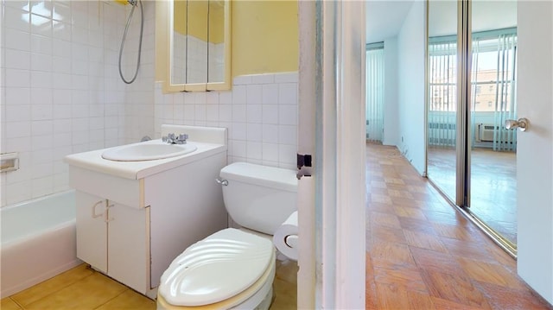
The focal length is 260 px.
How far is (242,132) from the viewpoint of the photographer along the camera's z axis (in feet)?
5.24

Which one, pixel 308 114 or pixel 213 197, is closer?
pixel 308 114

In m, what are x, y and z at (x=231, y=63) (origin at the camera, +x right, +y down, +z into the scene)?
(-0.28, -0.57, 1.58)

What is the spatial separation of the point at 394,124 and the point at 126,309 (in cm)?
571

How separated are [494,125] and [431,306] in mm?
1784

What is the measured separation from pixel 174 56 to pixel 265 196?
1242 mm

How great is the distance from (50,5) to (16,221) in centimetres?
149

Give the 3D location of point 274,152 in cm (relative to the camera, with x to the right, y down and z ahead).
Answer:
(-1, -2, 150)

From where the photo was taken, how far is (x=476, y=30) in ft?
6.81

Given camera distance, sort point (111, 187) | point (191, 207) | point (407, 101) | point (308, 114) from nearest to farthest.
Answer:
1. point (308, 114)
2. point (111, 187)
3. point (191, 207)
4. point (407, 101)

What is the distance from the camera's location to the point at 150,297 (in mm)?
1250

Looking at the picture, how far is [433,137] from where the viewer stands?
287 centimetres

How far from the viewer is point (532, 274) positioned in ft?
3.57

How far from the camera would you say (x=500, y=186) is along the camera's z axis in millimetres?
2246

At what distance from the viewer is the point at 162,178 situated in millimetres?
1194

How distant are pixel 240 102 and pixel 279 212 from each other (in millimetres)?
731

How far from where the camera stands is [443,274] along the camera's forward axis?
50.9 inches

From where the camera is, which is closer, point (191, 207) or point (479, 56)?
point (191, 207)

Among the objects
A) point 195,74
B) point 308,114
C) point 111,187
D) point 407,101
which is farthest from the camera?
point 407,101

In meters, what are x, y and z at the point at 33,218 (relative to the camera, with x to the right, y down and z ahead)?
(-1.64, 0.42, 1.72)

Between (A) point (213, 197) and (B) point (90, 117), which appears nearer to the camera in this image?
(A) point (213, 197)

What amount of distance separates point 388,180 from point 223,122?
2167 millimetres

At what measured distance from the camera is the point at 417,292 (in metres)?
1.16
